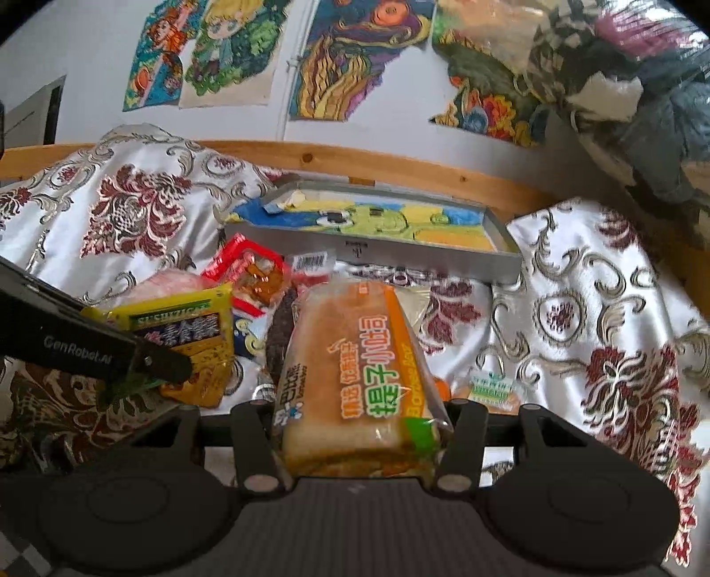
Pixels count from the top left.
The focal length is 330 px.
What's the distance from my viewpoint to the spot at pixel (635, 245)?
Approximately 27.7cm.
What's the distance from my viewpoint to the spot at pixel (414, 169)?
Approximately 53.6cm.
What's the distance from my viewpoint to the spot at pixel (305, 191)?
Approximately 57.2cm.
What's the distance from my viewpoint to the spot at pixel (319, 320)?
Approximately 11.7cm.
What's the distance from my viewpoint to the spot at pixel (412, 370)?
Approximately 9.2cm.
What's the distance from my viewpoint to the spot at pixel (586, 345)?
Approximately 23.5cm.
